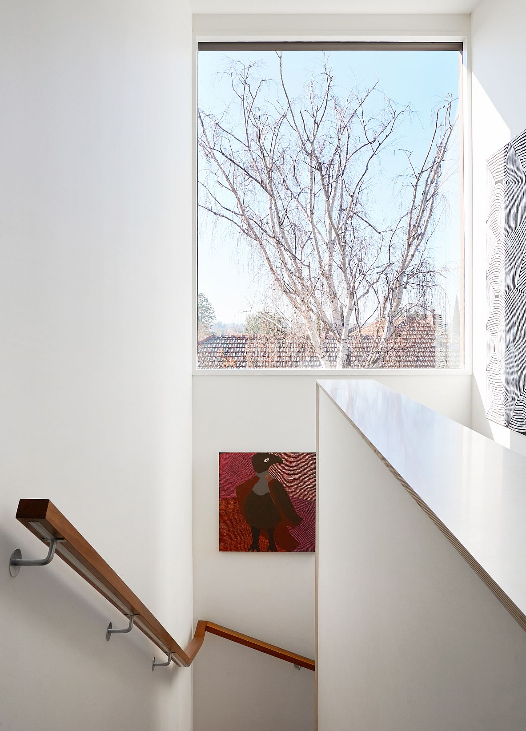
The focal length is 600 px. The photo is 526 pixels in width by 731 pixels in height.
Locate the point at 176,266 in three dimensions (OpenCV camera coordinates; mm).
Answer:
(-497, -568, 3543)

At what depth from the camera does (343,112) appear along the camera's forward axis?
4.21 meters

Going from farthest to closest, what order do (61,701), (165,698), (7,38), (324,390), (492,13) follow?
(492,13) → (165,698) → (324,390) → (61,701) → (7,38)

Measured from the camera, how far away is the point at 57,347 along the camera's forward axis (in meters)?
1.55

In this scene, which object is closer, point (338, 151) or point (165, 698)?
point (165, 698)

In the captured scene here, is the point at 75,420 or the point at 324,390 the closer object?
the point at 75,420

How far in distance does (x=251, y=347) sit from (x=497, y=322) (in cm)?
164

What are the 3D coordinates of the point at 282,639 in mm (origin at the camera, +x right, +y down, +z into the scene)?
(135, 1943, 4200)

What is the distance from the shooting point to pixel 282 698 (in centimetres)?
422

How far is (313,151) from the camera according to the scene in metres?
4.23

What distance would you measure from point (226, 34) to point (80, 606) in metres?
3.73

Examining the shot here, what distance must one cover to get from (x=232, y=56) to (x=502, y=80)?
5.85 feet

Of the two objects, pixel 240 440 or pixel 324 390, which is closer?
pixel 324 390

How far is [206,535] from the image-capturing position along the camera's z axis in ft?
13.9

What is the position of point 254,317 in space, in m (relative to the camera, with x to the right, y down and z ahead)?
(-0.06, -0.34, 4.27)

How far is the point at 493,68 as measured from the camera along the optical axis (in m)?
3.65

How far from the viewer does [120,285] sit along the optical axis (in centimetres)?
220

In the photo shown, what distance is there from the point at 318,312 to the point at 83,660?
2.96 metres

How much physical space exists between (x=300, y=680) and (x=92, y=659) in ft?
9.51

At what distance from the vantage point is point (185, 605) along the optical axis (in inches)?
151

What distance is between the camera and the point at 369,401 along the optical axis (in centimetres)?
211

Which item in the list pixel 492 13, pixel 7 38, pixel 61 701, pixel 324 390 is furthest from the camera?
pixel 492 13

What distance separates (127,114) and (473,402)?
2.87m
